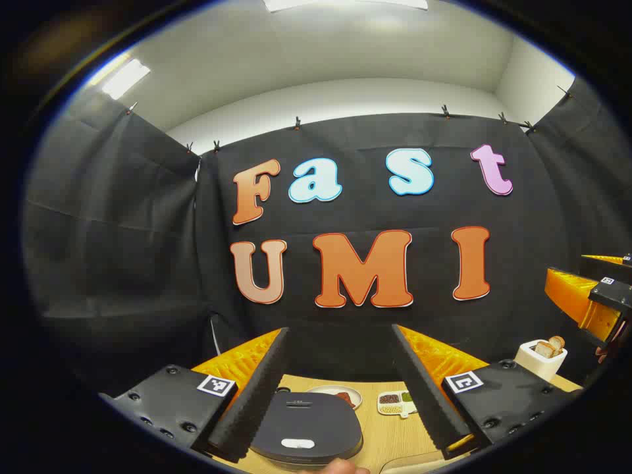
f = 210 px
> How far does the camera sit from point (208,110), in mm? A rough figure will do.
1513 mm
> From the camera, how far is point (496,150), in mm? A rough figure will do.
618 mm
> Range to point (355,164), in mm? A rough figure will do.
831 mm
